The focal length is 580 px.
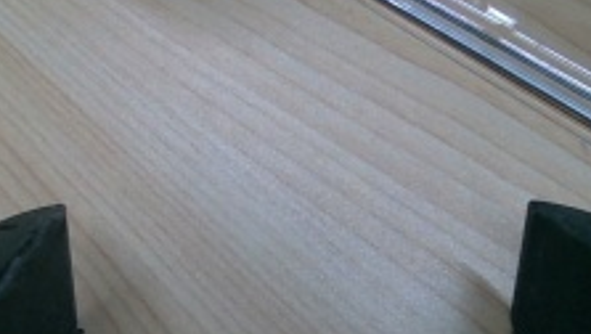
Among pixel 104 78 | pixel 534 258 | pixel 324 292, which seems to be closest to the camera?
pixel 534 258

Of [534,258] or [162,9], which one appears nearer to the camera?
[534,258]

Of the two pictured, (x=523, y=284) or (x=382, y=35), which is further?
(x=382, y=35)

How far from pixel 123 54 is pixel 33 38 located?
2.2cm

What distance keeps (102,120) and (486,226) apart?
8.1 cm

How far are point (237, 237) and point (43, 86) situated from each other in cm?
5.7

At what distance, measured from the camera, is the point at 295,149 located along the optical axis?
121mm

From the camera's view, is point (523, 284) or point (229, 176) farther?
point (229, 176)

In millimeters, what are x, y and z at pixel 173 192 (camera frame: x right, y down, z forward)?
(-24, 5, 113)

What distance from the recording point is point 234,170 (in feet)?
0.383

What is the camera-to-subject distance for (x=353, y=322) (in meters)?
0.102

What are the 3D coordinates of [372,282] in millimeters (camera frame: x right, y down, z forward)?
(14, 21, 107)

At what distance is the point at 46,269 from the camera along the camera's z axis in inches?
2.90

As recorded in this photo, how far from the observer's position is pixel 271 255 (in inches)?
4.24

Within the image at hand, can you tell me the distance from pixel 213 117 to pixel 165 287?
0.128 feet

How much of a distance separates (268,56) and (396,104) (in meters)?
0.031

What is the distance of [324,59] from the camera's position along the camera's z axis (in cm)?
13.4

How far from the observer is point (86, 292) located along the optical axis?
10.1 centimetres

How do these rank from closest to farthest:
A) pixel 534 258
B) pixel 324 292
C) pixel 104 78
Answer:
pixel 534 258
pixel 324 292
pixel 104 78

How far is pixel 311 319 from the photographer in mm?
102

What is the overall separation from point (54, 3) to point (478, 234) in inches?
4.35

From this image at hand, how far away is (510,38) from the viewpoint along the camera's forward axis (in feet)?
0.461

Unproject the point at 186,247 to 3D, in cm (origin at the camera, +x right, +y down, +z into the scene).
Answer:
(-2.1, 1.5, 10.7)
